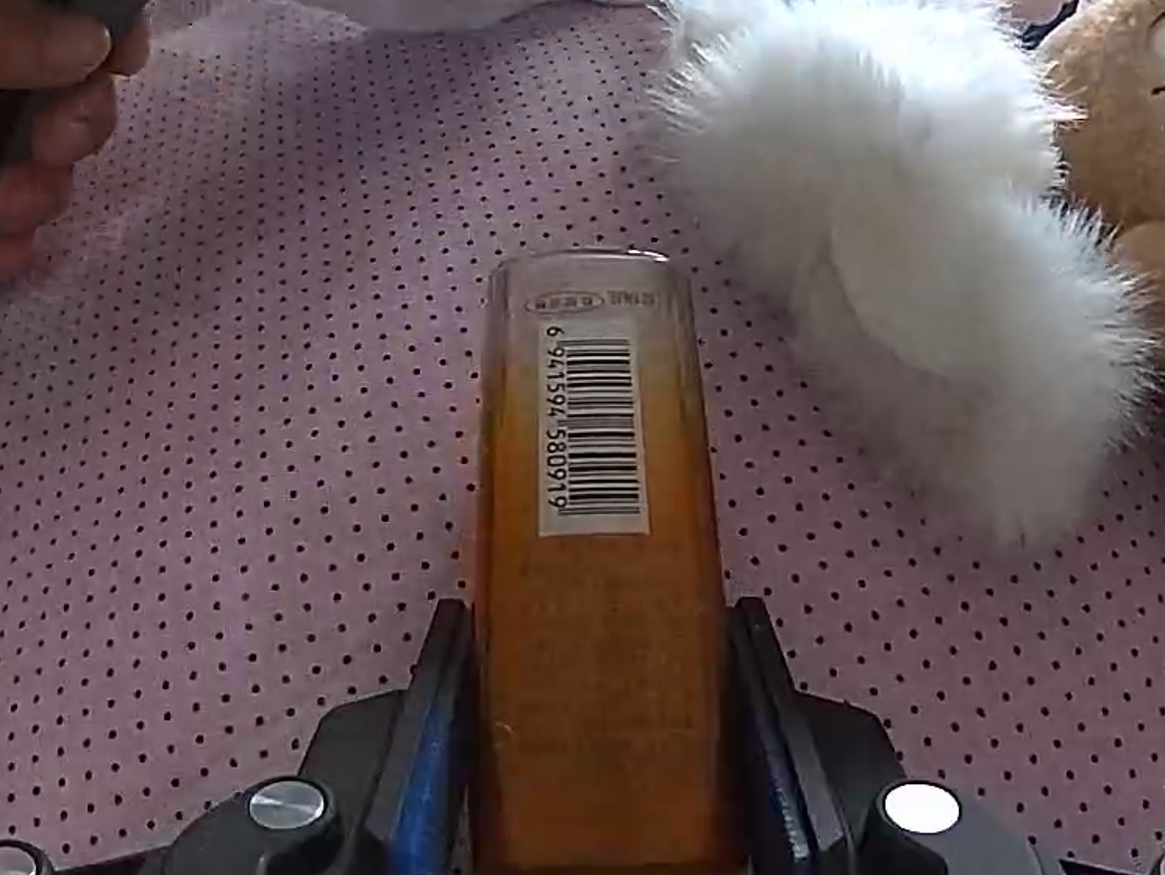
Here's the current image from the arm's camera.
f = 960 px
Side to side, the width of the barcode near (591, 364) is about 1 cm.
